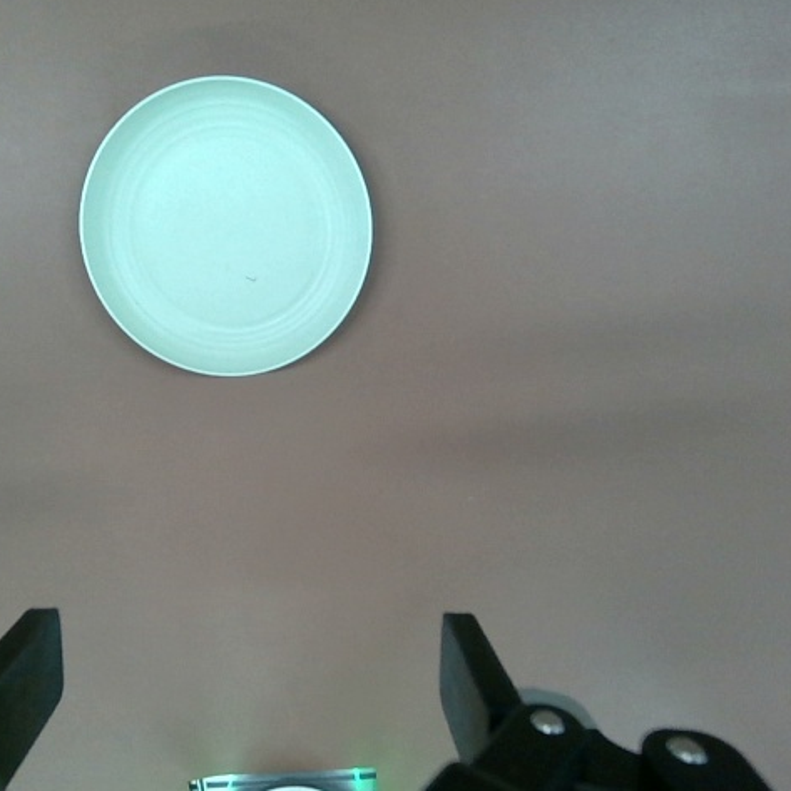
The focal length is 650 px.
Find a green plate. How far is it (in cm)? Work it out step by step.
Location: (226, 228)
Opposite edges: (225, 76), (225, 377)
Apparent size = 377 − 76 = 301 px
True size ≈ 22.9 cm
Depth = focal length × true size / apparent size = 650 × 22.9 / 301 = 49.5 cm
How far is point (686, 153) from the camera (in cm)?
50.4
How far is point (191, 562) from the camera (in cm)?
60.1
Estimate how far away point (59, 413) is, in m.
0.56
